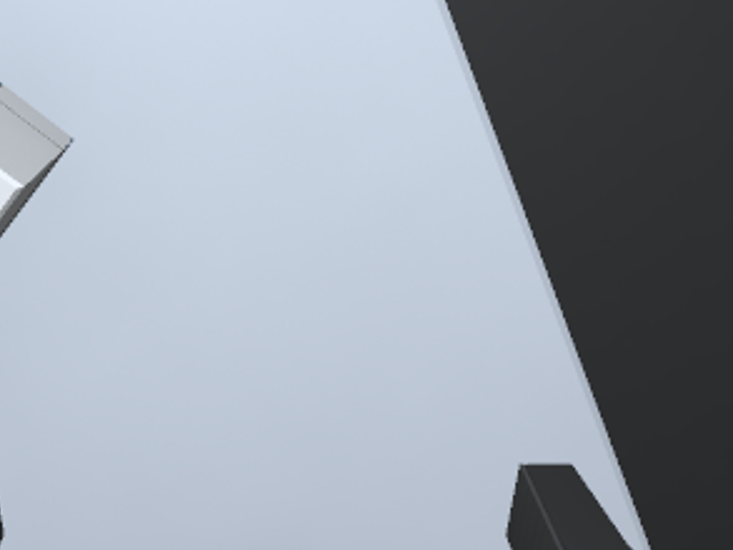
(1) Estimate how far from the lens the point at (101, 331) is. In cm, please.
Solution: 17.8 cm.
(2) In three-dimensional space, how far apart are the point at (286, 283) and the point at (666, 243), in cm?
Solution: 108.5 cm.
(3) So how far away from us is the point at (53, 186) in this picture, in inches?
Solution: 6.4 in.
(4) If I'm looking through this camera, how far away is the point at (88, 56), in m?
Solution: 0.153 m.
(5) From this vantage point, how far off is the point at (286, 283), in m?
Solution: 0.179 m.
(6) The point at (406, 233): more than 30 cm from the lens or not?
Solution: No.
